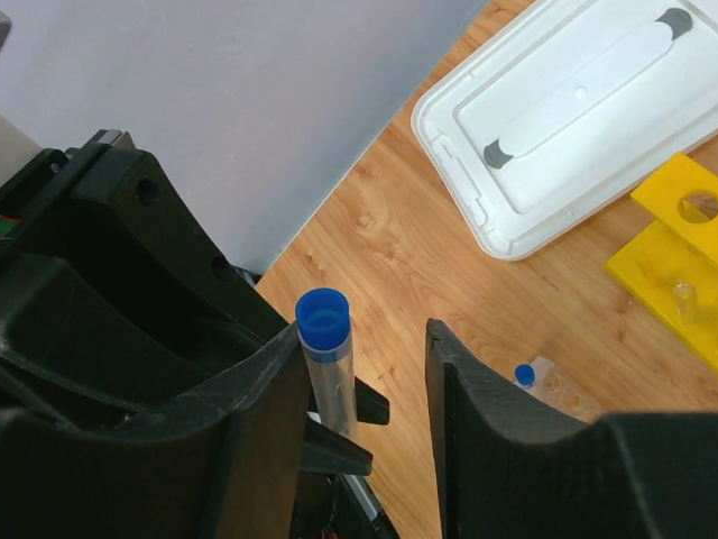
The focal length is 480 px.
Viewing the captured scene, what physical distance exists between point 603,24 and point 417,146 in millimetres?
208

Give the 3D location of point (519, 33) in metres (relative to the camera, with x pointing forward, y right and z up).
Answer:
(0.472, 0.162, 0.238)

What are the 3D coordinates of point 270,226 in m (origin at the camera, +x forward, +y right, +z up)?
(0.641, -0.114, 0.057)

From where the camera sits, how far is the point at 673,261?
339 millimetres

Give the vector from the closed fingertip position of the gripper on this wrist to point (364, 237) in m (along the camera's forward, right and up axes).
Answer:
(0.384, 0.003, 0.054)

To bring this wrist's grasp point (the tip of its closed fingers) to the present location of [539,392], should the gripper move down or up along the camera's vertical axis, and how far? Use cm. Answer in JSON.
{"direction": "down", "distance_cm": 7.9}

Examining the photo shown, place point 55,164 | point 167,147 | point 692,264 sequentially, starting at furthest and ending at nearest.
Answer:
point 167,147 → point 692,264 → point 55,164

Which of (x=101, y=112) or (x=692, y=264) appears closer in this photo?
(x=692, y=264)

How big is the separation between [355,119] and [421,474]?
40.6cm

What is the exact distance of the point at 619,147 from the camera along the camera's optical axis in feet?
1.286

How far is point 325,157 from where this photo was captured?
0.610m

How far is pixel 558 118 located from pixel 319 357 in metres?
0.400

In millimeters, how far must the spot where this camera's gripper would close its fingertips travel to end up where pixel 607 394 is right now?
288

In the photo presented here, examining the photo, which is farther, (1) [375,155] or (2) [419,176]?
(1) [375,155]

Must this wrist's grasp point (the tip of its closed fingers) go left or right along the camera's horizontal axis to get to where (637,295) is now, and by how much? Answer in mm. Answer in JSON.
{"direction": "right", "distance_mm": 206}

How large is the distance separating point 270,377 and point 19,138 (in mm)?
95

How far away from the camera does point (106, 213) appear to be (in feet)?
0.410

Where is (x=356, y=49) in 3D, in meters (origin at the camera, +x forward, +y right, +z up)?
(0.532, -0.002, 0.243)

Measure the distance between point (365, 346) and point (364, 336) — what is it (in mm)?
10

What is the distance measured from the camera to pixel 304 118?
0.559 metres

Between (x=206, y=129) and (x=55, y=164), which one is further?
(x=206, y=129)

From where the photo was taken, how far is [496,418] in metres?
0.072

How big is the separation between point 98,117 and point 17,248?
39.8 centimetres

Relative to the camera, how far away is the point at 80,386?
0.114m

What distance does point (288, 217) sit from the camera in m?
0.647

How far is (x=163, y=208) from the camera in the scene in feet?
0.447

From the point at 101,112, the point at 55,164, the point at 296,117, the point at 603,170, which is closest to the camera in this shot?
the point at 55,164
